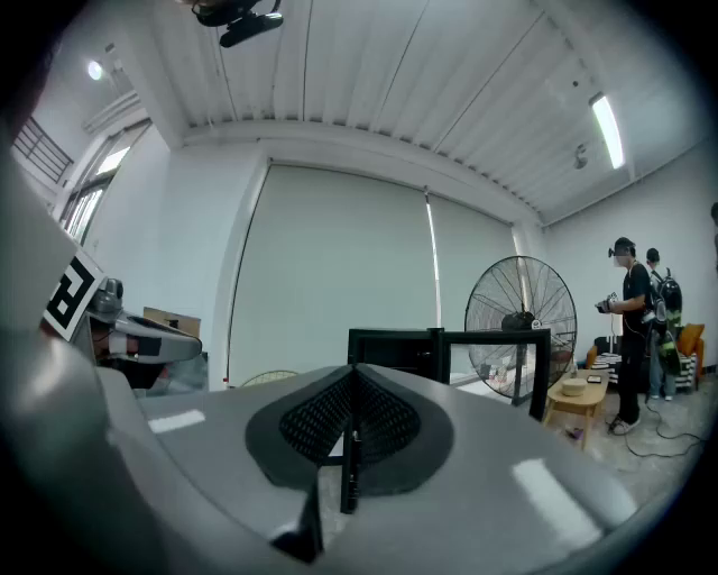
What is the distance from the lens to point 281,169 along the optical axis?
4.598 feet

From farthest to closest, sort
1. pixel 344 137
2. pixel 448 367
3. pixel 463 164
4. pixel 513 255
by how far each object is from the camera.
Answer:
pixel 513 255, pixel 463 164, pixel 344 137, pixel 448 367

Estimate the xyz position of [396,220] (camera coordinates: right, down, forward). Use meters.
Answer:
(0.383, -0.583, 1.505)

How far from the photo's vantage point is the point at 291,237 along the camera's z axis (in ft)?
4.226

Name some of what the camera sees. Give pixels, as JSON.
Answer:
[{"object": "standing fan", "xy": [522, 308]}]

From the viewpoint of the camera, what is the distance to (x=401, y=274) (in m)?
1.402

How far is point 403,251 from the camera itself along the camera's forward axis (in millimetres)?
1452

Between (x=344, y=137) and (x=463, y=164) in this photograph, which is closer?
(x=344, y=137)

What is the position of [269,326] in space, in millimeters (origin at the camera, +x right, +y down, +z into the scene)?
(-623, 313, 1138)

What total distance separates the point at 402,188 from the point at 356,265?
1026mm

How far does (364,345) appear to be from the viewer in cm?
69.7

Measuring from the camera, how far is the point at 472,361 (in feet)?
1.618

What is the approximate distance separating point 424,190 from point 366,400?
2.066 metres

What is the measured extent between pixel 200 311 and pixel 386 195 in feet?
5.921

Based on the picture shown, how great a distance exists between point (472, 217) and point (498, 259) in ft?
2.017

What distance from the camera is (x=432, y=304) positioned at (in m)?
1.407

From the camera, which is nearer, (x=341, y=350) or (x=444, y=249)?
(x=341, y=350)

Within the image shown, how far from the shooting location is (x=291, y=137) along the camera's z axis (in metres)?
1.224
